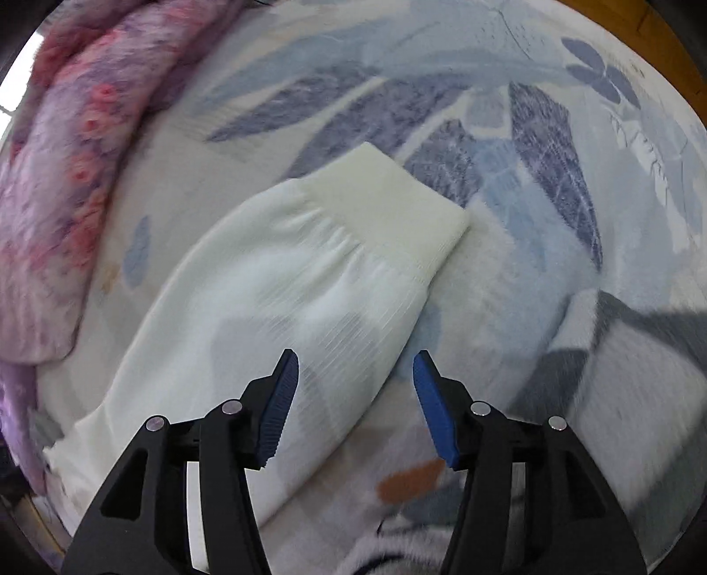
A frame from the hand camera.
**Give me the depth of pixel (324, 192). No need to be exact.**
Roughly 7 inches

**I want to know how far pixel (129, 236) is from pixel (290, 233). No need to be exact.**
Roughly 10 inches

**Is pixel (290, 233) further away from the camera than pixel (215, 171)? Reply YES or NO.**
NO

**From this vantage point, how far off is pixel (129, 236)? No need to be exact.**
Roughly 10 inches

